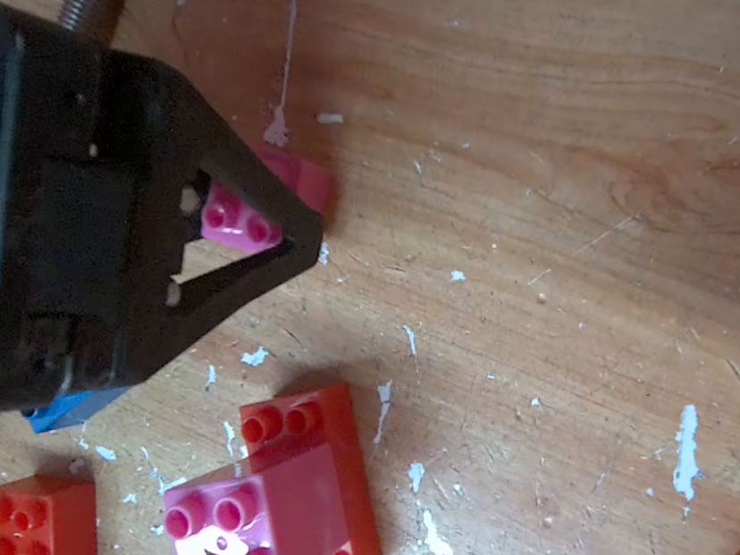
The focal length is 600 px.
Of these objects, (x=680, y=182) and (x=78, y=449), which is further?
(x=78, y=449)

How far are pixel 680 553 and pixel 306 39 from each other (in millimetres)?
205

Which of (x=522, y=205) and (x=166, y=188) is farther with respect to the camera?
(x=522, y=205)

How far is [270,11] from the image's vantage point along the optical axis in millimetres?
236

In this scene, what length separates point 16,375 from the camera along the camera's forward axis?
138 millimetres

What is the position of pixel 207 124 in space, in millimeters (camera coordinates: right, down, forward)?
(-38, -34, 167)

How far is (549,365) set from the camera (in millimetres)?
188

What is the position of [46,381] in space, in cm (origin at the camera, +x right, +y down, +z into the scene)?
(-6.6, 2.2, 14.2)

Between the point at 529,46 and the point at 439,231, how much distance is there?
6.2cm

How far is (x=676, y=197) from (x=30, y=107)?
161 mm

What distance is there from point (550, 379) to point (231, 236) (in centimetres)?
11.0

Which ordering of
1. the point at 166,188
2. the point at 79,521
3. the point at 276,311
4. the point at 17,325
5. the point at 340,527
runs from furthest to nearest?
the point at 79,521 > the point at 276,311 > the point at 340,527 > the point at 166,188 > the point at 17,325

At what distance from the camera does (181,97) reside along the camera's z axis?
6.25 inches

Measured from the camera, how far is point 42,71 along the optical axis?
13.7 centimetres

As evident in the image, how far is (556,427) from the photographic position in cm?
18.6

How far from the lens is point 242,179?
17.8cm

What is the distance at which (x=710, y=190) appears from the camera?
170 millimetres

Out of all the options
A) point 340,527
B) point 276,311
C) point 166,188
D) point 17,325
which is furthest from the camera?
point 276,311

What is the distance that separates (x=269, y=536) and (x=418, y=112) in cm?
13.3

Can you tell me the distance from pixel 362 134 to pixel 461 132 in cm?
3.6

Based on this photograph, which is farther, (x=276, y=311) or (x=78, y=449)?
(x=78, y=449)

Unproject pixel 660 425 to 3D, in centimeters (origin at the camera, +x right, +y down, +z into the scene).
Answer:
(9.1, 4.3, 17.2)

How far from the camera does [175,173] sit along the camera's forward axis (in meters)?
0.160
